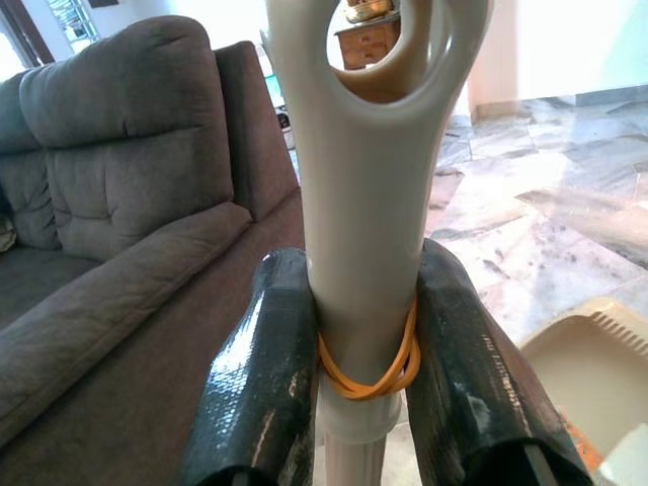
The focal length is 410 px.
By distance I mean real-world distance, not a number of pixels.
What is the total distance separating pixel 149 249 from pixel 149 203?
0.125m

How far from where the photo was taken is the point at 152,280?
0.782m

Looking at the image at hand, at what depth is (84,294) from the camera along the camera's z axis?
768mm

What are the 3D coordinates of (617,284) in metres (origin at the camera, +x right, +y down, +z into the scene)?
(0.771, 0.111, 1.094)

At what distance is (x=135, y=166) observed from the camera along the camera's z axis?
0.891 meters

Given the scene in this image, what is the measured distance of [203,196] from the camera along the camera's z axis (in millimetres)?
871

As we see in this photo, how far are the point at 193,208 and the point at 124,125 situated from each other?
0.234 metres

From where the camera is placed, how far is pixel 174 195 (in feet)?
2.830

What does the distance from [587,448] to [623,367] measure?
9.2 cm

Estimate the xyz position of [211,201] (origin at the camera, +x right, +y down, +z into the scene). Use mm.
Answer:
(-249, -86, 881)

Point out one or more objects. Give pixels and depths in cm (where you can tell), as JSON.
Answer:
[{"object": "orange rubber band", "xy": [373, 390]}, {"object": "brush handle", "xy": [365, 233], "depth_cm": 6.3}]

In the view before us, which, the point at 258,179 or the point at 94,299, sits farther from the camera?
the point at 258,179

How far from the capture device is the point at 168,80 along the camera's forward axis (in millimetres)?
811

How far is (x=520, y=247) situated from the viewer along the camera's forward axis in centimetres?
132.7

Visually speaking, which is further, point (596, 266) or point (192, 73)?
point (596, 266)

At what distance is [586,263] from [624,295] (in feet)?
0.497

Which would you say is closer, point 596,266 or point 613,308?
point 613,308

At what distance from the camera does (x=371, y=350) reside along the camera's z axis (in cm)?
7.6
